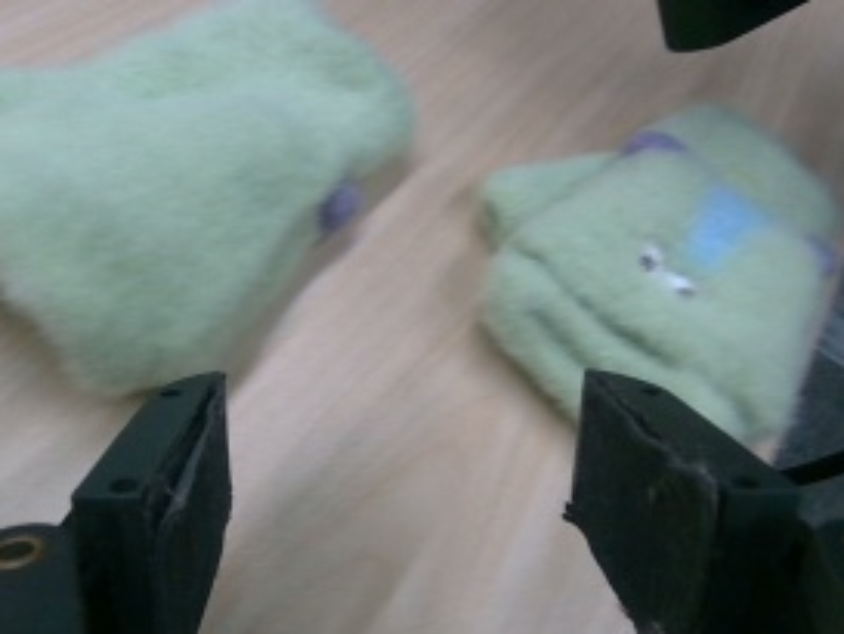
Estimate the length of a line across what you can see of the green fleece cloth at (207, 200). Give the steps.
Physical size ≈ 7.0 cm
Edges: (61, 68), (295, 280)
Size in pixels = √((295 − 61)² + (280 − 68)²) = 316 px
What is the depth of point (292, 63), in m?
0.16
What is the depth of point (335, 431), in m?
0.14
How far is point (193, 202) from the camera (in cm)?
12.8
